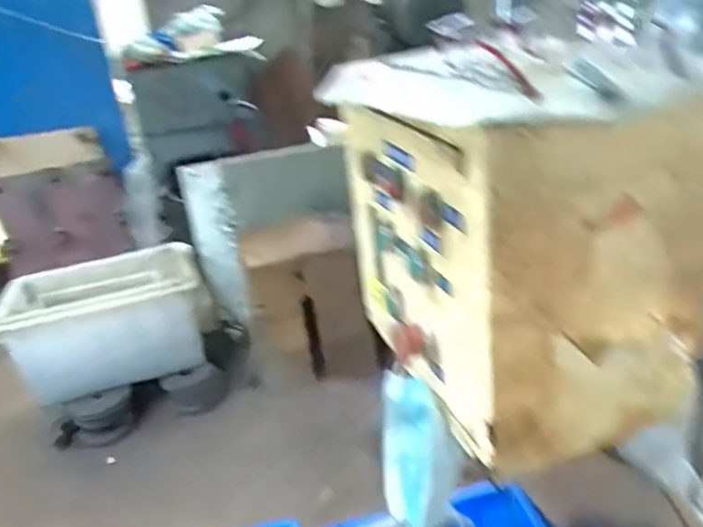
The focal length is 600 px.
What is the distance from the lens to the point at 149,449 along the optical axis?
202.2cm

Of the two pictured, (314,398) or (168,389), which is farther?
(168,389)

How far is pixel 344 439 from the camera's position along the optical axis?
1925 mm

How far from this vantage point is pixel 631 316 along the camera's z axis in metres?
0.45

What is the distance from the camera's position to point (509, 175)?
0.36m

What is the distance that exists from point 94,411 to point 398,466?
5.962ft

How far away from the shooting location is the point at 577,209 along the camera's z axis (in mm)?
389

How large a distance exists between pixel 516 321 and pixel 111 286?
7.193ft

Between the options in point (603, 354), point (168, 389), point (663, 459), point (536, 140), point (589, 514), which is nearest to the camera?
point (536, 140)

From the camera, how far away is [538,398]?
451 mm

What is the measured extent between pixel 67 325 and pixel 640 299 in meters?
2.00

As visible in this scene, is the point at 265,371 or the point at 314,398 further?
the point at 265,371

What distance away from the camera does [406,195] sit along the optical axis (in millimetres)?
500

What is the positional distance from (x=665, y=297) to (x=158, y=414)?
1989mm

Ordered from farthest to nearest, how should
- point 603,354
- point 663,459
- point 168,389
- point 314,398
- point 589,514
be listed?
1. point 168,389
2. point 314,398
3. point 589,514
4. point 663,459
5. point 603,354

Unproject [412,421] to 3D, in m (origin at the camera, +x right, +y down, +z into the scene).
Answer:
(0.057, 0.149, 0.564)

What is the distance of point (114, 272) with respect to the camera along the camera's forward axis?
2.28m

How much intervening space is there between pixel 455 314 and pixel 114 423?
6.220 ft

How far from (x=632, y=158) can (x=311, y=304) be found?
6.076 ft

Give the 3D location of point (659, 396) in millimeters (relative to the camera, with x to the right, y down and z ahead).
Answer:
(249, 107, 484)

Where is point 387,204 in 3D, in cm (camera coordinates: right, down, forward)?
(3.2, -5.3, 54.0)

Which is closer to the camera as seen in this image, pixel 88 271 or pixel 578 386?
pixel 578 386

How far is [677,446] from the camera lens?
0.52 metres
